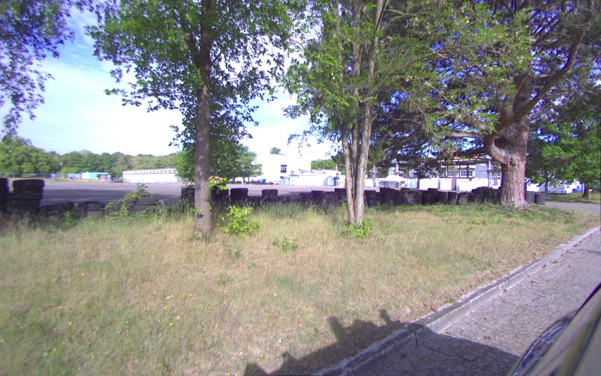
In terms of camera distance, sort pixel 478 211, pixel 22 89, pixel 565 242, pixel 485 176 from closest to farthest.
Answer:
pixel 22 89 < pixel 565 242 < pixel 478 211 < pixel 485 176

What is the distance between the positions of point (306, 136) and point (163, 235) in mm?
3940

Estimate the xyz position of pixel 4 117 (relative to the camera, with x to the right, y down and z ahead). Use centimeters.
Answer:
(-534, -118, 569)

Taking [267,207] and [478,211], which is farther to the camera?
[478,211]

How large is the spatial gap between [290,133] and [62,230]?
18.5 ft

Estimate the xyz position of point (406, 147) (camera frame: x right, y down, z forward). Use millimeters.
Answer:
(6644, -2134, 18713)

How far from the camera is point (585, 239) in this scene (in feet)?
28.7

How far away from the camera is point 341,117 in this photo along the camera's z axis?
682 cm

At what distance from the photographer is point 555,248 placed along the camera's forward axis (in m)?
7.21

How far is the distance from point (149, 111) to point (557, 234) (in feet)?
34.6

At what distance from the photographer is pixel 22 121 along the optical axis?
18.6 ft

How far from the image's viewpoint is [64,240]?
224 inches

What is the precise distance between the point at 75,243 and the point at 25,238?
0.91 metres

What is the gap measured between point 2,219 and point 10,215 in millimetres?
1710

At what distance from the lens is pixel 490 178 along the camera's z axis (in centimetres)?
6968

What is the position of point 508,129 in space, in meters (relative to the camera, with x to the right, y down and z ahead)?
(9.86, -2.47, 14.48)

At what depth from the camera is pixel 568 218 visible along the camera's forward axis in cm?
1097

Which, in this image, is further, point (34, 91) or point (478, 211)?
point (478, 211)

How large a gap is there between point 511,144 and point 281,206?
11.5 meters

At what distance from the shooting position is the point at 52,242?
555 centimetres

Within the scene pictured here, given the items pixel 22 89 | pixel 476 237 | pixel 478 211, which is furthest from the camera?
pixel 478 211

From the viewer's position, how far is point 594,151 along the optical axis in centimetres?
2987

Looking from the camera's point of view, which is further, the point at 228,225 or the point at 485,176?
the point at 485,176
